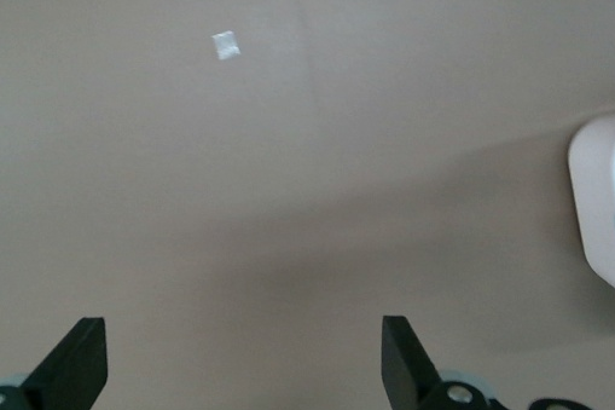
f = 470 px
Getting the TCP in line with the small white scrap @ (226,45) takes 1.9 inches to the left and 6.0 inches up.
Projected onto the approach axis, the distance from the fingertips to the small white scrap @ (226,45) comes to 16.0 inches.
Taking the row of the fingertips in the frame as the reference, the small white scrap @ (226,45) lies above it.
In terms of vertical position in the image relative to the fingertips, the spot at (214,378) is further down.
